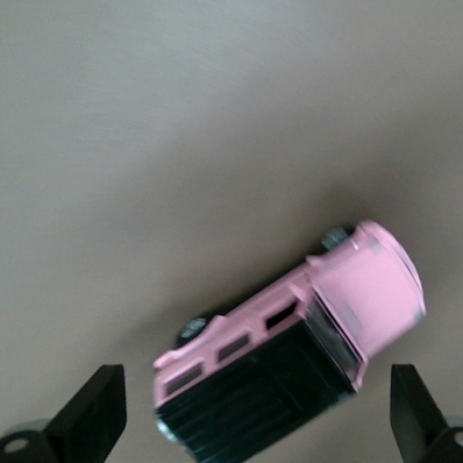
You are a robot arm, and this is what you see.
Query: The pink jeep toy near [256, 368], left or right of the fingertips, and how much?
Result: Left by 0.2 centimetres.
